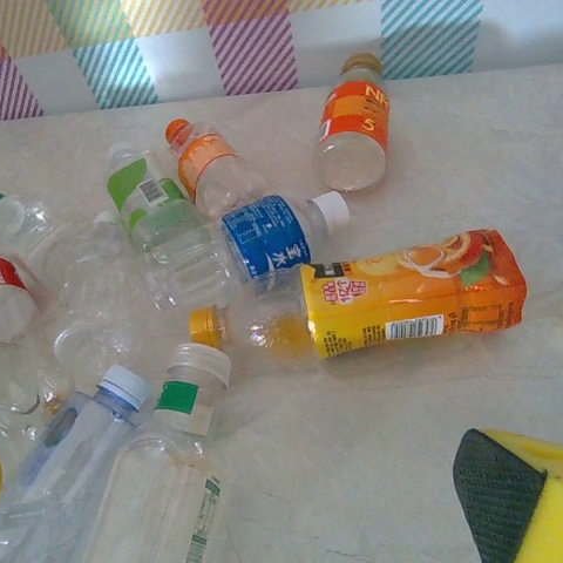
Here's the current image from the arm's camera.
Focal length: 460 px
**If the labelled bottle at (351, 146) were spun around to face directly toward the orange juice bottle at (461, 284), which side of the picture would it be facing, left or right?
a) left b) right**
b) right

**Suppose the orange juice bottle at (461, 284) and a cup placed at the exact middle of the image trade positions. Which way does the orange juice bottle at (461, 284) travel, right or left?
a) left b) right**
a) left

